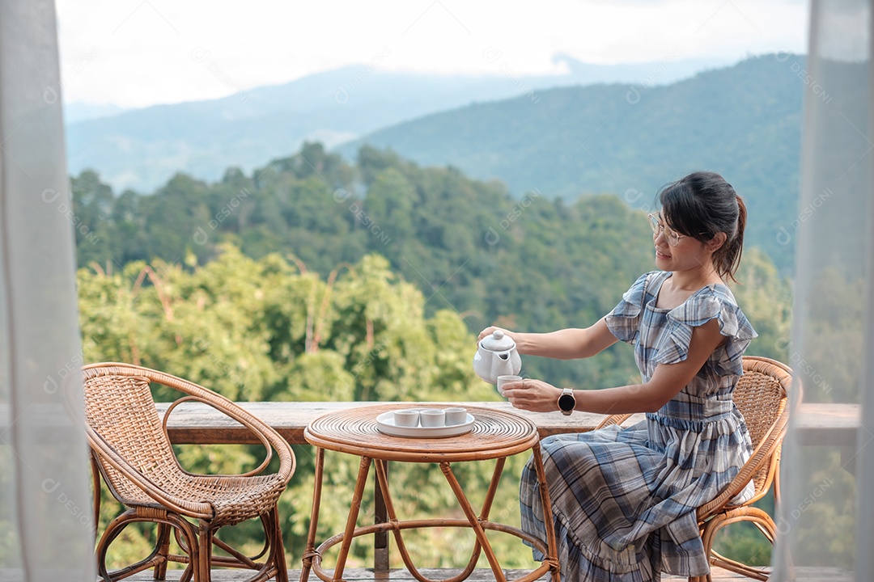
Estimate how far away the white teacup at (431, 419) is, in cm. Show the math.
Edge pixels: (419, 418), (445, 418)
Physical size ≈ 6.8 cm
Size in the image = 445 - 419 = 26 px
Focal length ≈ 750 px
Distance from the camera = focal length × physical size / size in the image = 750 × 6.8 / 26 = 196.2 cm
